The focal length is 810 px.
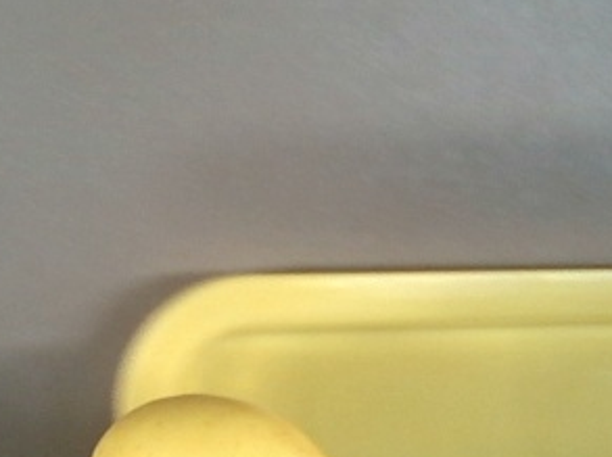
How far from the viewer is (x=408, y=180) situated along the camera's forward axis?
25.5 cm

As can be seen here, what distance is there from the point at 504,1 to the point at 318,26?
0.059m

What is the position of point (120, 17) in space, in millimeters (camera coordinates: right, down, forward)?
(-53, -60, 235)

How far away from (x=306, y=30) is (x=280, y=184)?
0.046 m

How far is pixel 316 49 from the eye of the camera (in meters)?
0.246

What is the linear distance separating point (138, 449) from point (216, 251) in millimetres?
106

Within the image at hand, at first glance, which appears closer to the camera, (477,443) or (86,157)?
(86,157)

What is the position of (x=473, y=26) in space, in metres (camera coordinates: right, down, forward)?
(0.051, -0.061, 0.254)

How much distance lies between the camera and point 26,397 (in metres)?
0.241

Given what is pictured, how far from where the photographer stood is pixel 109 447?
152 mm

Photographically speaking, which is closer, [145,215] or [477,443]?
[145,215]

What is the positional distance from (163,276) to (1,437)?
0.071m

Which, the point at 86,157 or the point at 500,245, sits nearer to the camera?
the point at 86,157

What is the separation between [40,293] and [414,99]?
0.127m

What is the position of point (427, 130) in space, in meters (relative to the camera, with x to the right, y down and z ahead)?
(0.037, -0.030, 0.255)

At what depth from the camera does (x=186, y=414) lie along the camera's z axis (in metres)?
0.154

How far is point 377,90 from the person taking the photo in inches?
9.86

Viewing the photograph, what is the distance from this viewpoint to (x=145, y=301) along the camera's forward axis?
24.5 centimetres

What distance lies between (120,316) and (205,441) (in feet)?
0.341

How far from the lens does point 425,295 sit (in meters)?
0.253

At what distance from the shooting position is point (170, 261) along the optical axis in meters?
0.245
